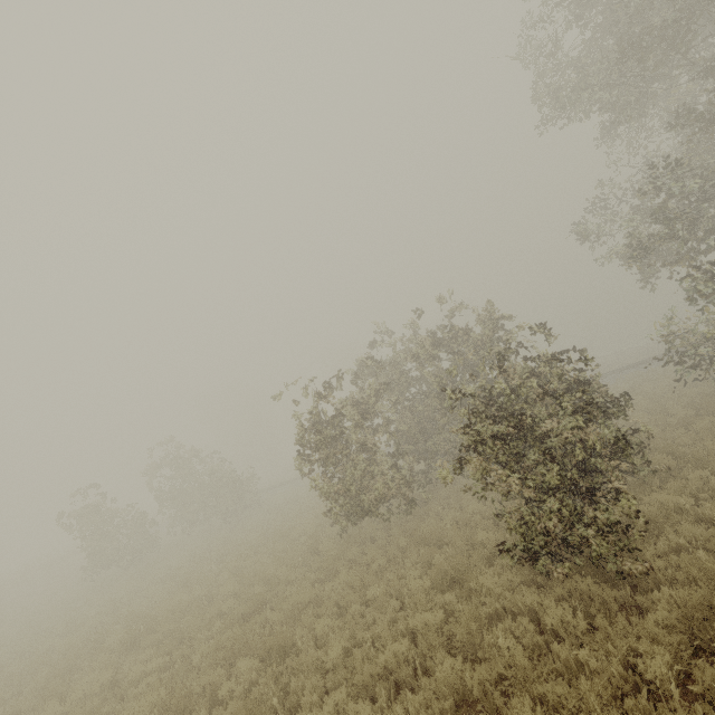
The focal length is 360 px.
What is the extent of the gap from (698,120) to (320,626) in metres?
16.5

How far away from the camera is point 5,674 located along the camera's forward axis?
444 inches

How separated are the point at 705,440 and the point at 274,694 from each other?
40.4 feet

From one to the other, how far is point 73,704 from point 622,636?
11411mm

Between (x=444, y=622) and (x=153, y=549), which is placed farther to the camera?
(x=153, y=549)

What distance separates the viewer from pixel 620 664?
15.1 feet

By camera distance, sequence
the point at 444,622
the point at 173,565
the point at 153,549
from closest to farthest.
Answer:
the point at 444,622, the point at 173,565, the point at 153,549

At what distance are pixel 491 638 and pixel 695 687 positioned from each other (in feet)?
8.62

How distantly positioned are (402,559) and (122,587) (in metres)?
14.9

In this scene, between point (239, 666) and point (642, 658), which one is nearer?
point (642, 658)

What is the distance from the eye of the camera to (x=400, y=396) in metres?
15.8

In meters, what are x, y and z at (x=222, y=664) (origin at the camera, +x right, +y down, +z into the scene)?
(-3.01, 6.86, 8.00)

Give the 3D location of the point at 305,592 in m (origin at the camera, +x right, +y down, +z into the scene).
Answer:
(-1.34, 6.05, 9.20)

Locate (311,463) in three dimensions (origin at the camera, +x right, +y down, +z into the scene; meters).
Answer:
(-1.37, 3.13, 10.59)

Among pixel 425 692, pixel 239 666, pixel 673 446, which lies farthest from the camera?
pixel 673 446

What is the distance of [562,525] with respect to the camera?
6129 mm

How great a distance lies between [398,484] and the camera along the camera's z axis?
11.8m

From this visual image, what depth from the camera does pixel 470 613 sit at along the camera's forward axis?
6035 mm

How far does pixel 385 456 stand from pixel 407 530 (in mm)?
2468

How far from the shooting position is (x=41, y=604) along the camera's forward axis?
2008 centimetres

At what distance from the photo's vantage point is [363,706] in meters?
5.18

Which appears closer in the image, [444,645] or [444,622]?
[444,645]

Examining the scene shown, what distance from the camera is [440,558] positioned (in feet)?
29.7
